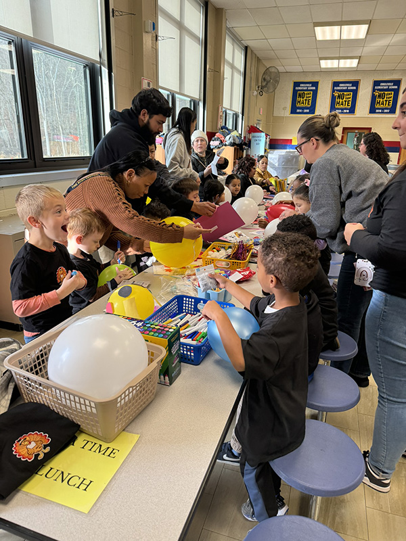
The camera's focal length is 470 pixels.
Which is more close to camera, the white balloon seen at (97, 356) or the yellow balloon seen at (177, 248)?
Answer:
white balloon
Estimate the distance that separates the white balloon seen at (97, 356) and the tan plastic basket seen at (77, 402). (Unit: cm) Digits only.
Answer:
11.6
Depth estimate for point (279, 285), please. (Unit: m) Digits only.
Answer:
1.334
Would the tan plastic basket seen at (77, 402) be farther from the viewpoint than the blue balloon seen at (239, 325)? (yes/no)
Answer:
no
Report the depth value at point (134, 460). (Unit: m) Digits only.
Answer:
1.100
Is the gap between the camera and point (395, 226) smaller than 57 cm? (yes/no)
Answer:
no
